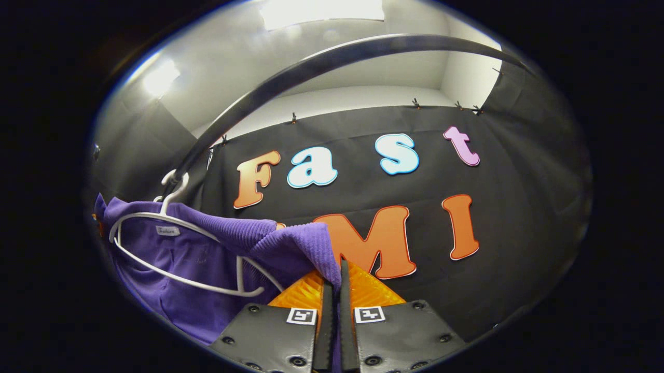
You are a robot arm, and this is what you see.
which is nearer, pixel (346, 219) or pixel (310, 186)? pixel (346, 219)
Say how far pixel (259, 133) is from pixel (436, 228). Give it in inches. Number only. 45.4
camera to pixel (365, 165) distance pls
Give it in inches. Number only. 28.0
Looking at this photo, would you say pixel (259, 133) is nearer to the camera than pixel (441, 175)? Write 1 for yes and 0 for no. 0
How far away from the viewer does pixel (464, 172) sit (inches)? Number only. 23.7
